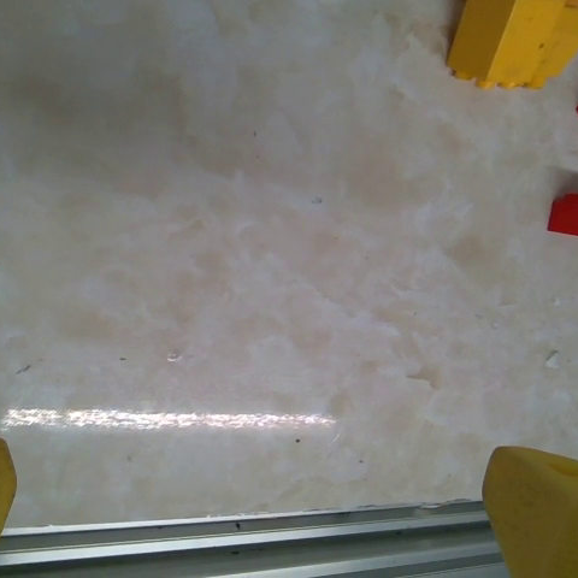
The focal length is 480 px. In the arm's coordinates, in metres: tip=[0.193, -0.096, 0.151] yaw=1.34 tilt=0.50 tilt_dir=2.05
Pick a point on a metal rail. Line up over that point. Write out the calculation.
Metal rail: at (231, 543)
Going straight down, the gripper lands at: (135, 327)
Error right in the picture ≈ 0.048 m
Error up in the picture ≈ -0.124 m
Picture right, in the arm's axes = (cos(yaw), sin(yaw)) = (cos(1.34), sin(1.34)) = (0.229, 0.973)
Picture up, in the arm's axes = (-sin(yaw), cos(yaw)) = (-0.973, 0.229)
Move = error right × picture right + error up × picture up = 0.048 × (0.229, 0.973) + (-0.124) × (-0.973, 0.229) = (0.132, 0.018) m
Goal = tip + move = (0.193, -0.096) + (0.132, 0.018) = (0.325, -0.078) m
Distance to move = √(0.132² + 0.018²) = 0.133 m
Lined up before the move (within 0.02 m)? 0.133 ≥ 0.02, so no
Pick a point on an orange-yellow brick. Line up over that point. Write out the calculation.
Orange-yellow brick: at (519, 36)
Going straight down, the gripper lands at: (135, 327)
Error right in the picture ≈ 0.181 m
Error up in the picture ≈ 0.141 m
Picture right, in the arm's axes = (cos(yaw), sin(yaw)) = (cos(1.34), sin(1.34)) = (0.229, 0.973)
Picture up, in the arm's axes = (-sin(yaw), cos(yaw)) = (-0.973, 0.229)
Move = error right × picture right + error up × picture up = 0.181 × (0.229, 0.973) + 0.141 × (-0.973, 0.229) = (-0.096, 0.208) m
Goal = tip + move = (0.193, -0.096) + (-0.096, 0.208) = (0.097, 0.112) m
Distance to move = √((-0.096)² + 0.208²) = 0.229 m
Lined up before the move (within 0.02 m)? 0.229 ≥ 0.02, so no
